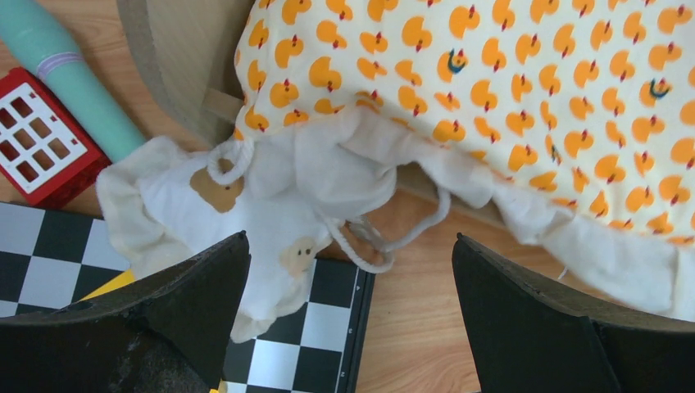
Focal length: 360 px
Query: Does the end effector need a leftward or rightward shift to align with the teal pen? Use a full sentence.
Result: The teal pen is positioned to the gripper's left.
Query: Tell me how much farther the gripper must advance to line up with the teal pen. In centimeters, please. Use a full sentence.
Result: The remaining forward travel before the fingers are even with the teal pen is 19.2 centimetres.
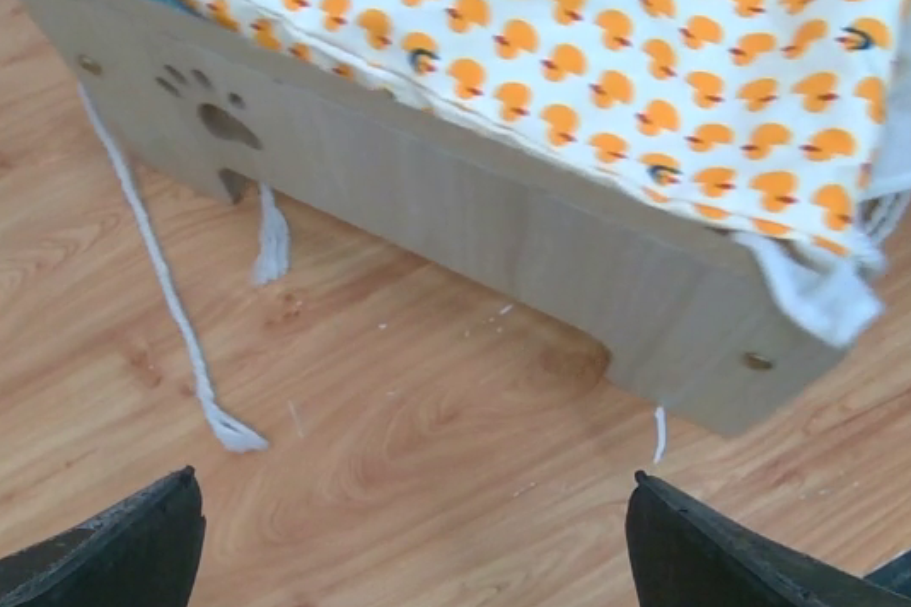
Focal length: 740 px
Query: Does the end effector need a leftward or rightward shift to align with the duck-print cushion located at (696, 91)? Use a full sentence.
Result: The duck-print cushion is positioned to the gripper's right.
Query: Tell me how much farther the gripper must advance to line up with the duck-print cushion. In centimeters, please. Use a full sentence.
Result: The remaining forward travel before the fingers are even with the duck-print cushion is 19.8 centimetres.
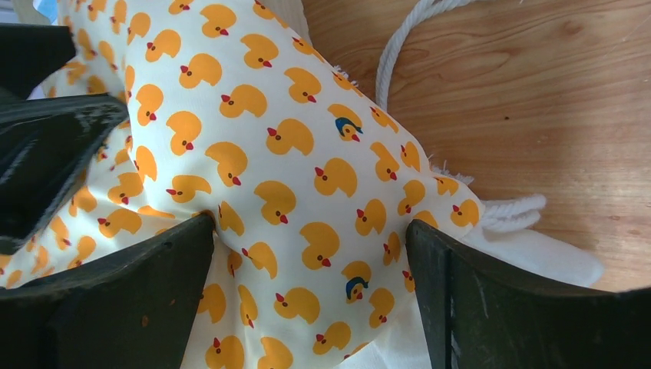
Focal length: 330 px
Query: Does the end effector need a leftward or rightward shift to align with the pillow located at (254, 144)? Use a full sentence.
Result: The pillow located at (254, 144) is positioned to the gripper's left.
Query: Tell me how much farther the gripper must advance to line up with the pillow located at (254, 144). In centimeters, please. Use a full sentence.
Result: The remaining forward travel before the fingers are even with the pillow located at (254, 144) is 0.9 centimetres.
